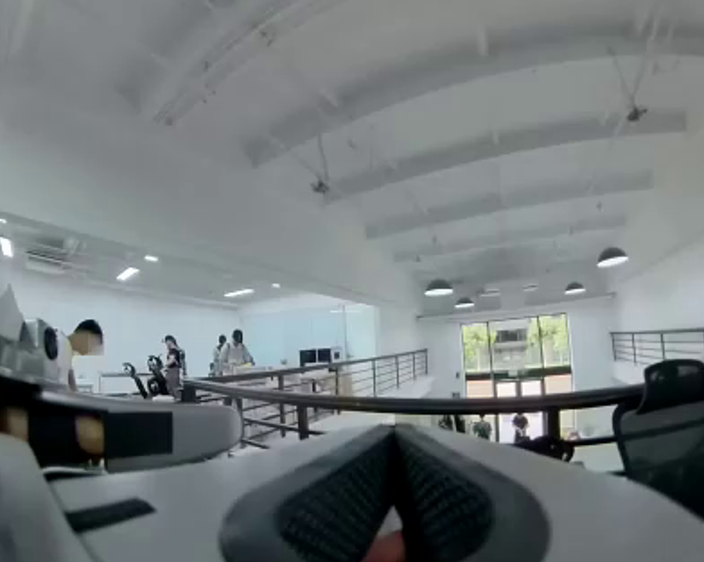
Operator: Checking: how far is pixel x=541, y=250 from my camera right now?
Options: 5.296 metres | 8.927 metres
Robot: 5.296 metres
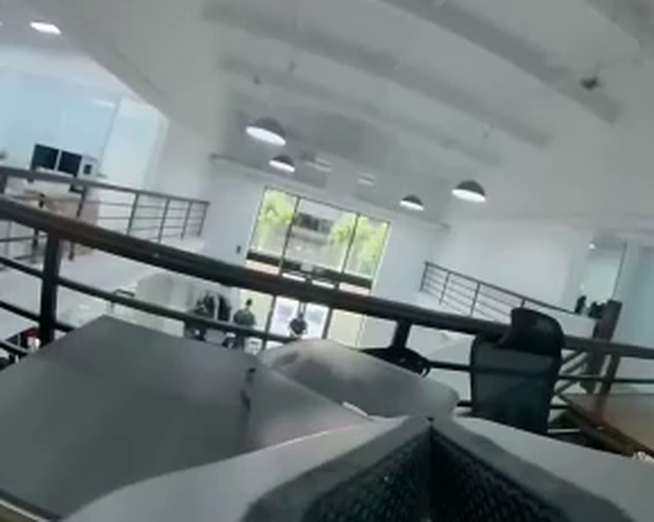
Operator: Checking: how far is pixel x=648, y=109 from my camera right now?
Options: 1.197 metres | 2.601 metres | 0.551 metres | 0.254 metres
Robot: 2.601 metres
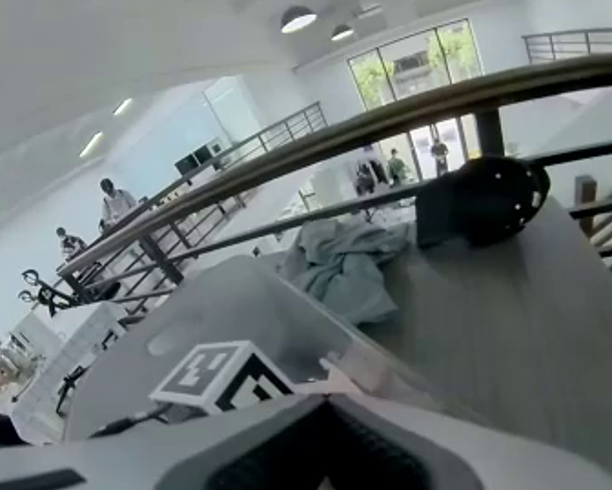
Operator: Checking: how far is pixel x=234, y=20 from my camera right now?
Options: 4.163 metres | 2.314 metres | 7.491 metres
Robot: 4.163 metres
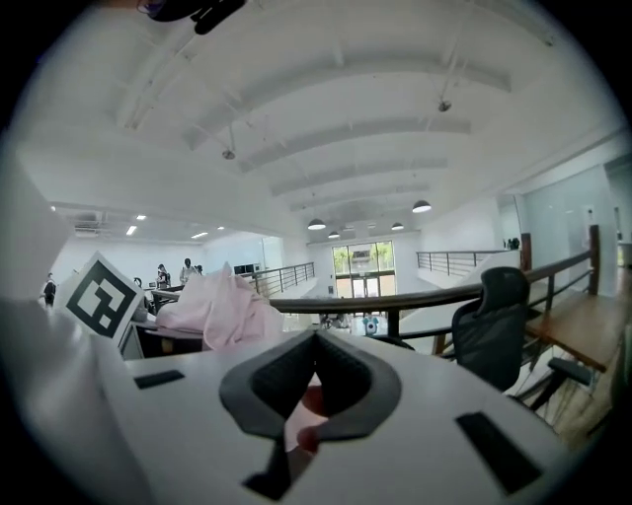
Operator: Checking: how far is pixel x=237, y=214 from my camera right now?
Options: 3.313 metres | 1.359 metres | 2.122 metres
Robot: 3.313 metres
